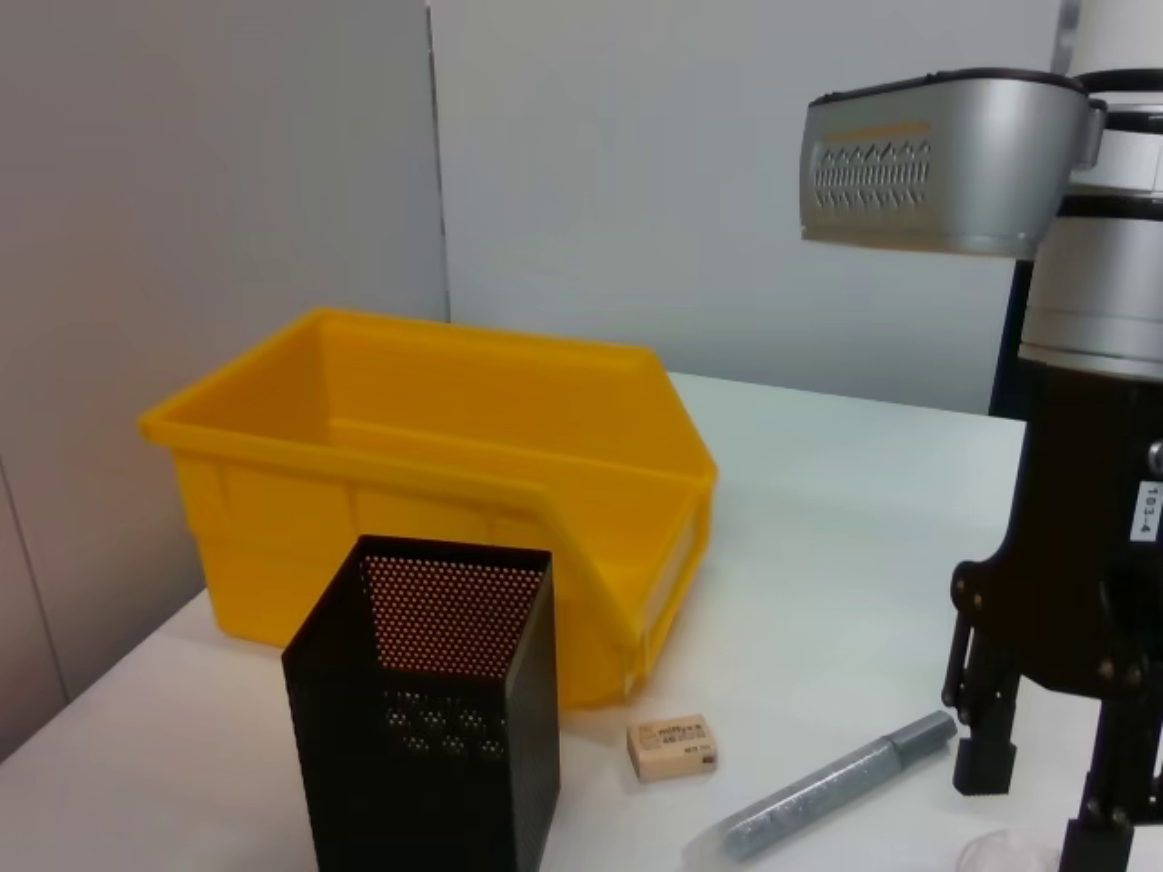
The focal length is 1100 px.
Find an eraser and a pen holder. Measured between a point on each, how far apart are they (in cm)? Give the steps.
Eraser: pixel (667, 749), depth ≈ 43.3 cm
Pen holder: pixel (462, 740), depth ≈ 33.5 cm
Difference in the image plane ≈ 7.7 cm
Depth difference = 43.3 - 33.5 = 9.8 cm
Distance = sqrt(difference in the image plane^2 + depth difference^2) = sqrt(7.7^2 + 9.8^2) = 12.5 cm
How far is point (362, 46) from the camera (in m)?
0.680
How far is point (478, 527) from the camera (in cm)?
42.5
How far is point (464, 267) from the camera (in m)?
0.828
